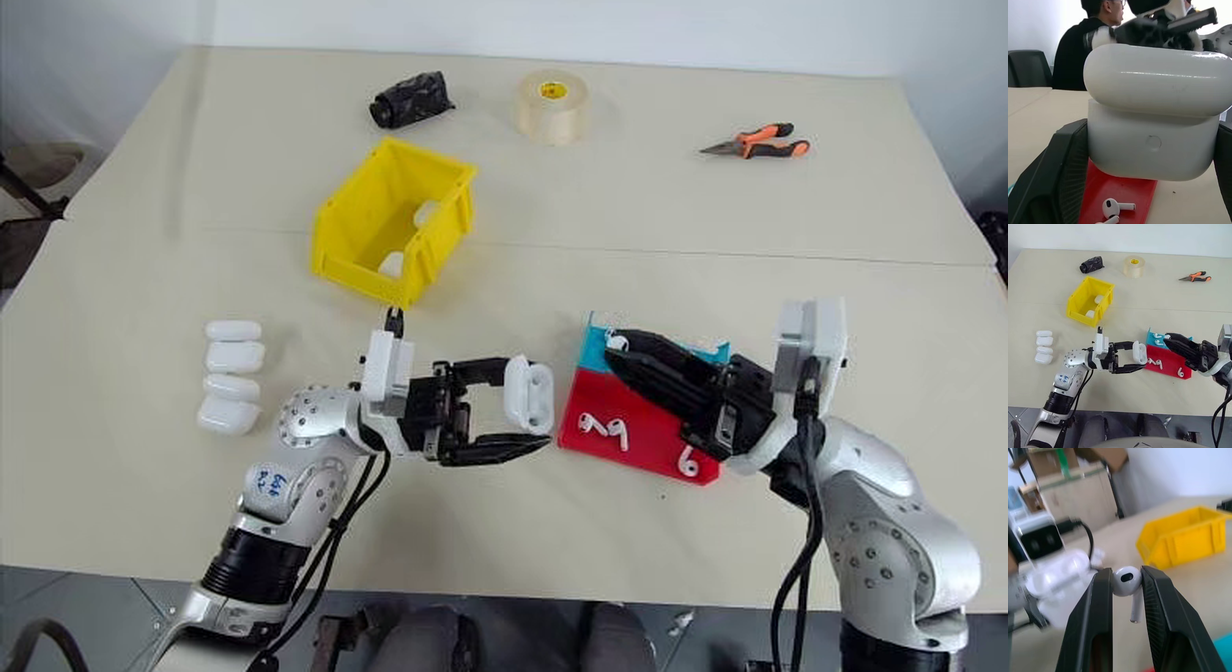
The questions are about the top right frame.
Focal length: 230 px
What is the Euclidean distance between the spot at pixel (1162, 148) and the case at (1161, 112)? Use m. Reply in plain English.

The vector from the spot at pixel (1162, 148) to the case at (1161, 112) has a length of 0.015 metres.

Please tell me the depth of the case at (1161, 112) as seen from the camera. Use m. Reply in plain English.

Looking through the camera, the case at (1161, 112) is about 0.079 metres away.

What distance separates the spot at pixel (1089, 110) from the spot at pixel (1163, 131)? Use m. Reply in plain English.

The spot at pixel (1163, 131) lies at a distance from the spot at pixel (1089, 110) of about 0.030 metres.

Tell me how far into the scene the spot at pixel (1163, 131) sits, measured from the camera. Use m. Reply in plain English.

The depth of the spot at pixel (1163, 131) is 0.084 metres.

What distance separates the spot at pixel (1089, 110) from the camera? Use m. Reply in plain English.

The depth of the spot at pixel (1089, 110) is 0.092 metres.

